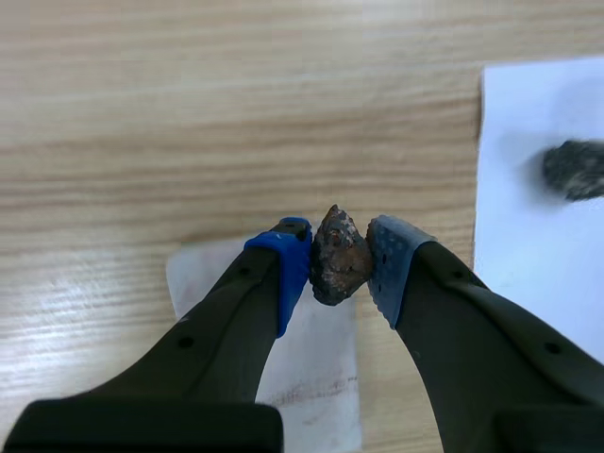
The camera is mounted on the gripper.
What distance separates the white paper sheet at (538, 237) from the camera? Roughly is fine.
roughly 6 inches
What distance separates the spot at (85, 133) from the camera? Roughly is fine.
roughly 5 inches
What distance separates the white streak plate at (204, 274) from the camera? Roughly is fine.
roughly 5 inches
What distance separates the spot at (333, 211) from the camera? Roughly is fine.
roughly 6 inches
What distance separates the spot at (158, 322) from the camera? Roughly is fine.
roughly 6 inches
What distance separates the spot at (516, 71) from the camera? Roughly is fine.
roughly 5 inches
